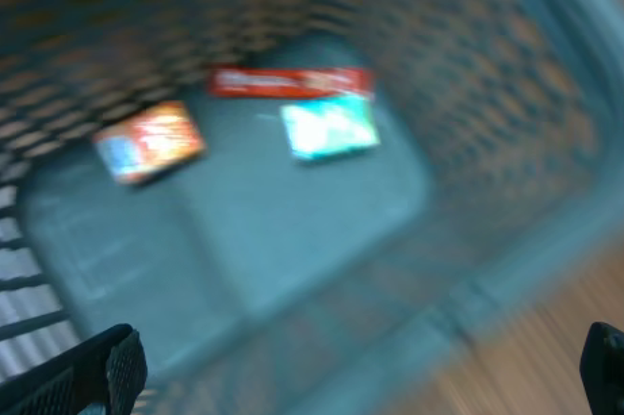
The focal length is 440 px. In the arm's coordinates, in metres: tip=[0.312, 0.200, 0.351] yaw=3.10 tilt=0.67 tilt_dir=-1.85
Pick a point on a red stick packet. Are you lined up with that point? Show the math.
Red stick packet: pixel (234, 83)
Going straight down, the gripper lands at: (297, 294)
Gap right in the picture ≈ -0.068 m
Gap up in the picture ≈ 0.200 m
Picture right, in the arm's axes = (cos(yaw), sin(yaw)) = (cos(3.10), sin(3.10)) = (-0.999, 0.042)
Picture up, in the arm's axes = (-sin(yaw), cos(yaw)) = (-0.042, -0.999)
Move = gap right · picture right + gap up · picture up = -0.068 · (-0.999, 0.042) + 0.200 · (-0.042, -0.999) = (0.060, -0.203) m
Target = tip + move = (0.312, 0.200) + (0.060, -0.203) = (0.372, -0.003) m
Length of the move = √(0.060² + (-0.203)²) = 0.212 m
Lined up (within 0.02 m)? 0.212 ≥ 0.02, so no
